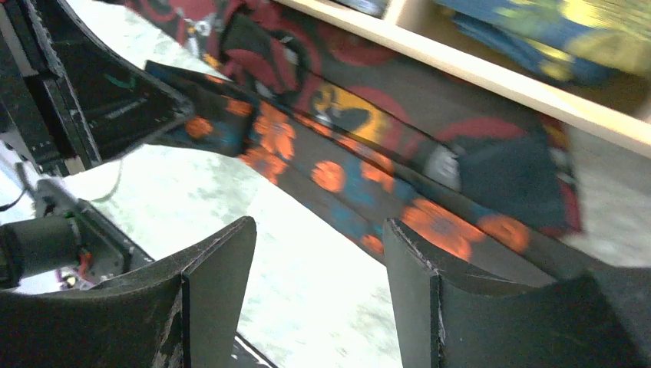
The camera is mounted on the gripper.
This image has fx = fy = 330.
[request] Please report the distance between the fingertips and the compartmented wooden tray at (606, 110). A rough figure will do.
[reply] 12 centimetres
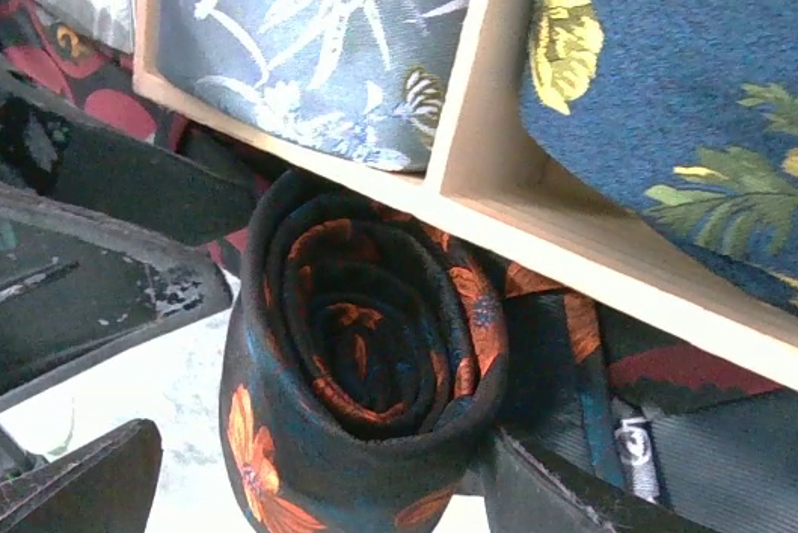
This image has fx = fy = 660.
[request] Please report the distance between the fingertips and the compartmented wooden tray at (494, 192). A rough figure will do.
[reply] 7 centimetres
